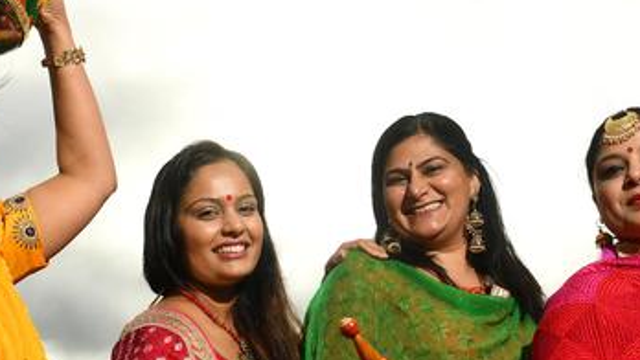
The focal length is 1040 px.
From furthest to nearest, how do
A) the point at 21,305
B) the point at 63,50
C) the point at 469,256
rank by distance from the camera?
the point at 469,256 > the point at 63,50 > the point at 21,305

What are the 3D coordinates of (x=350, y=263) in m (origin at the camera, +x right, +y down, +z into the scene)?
(0.13, 0.35, 4.36)

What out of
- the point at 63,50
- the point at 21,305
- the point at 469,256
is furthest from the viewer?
the point at 469,256

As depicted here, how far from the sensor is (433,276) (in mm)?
4484

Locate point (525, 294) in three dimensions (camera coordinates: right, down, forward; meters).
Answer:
(0.91, 0.51, 4.61)

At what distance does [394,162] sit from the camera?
4654 mm

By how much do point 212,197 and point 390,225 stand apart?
2.72 ft

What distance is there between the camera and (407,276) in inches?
171

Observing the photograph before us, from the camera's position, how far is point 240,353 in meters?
4.25

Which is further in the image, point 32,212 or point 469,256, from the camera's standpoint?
point 469,256

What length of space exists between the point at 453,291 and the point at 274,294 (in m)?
0.79

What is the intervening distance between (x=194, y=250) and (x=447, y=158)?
119 cm

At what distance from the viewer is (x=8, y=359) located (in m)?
2.96

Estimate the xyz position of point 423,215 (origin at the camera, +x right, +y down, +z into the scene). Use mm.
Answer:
(450, 157, 4516)

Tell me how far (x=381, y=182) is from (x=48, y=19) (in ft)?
5.44

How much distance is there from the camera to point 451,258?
464cm

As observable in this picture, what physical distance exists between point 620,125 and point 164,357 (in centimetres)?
212

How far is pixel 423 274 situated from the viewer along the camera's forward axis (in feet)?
14.3

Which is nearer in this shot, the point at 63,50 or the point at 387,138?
the point at 63,50

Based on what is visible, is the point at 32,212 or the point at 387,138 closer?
the point at 32,212

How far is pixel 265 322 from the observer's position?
4.43 meters

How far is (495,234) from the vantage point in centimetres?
485

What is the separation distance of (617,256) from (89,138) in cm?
219
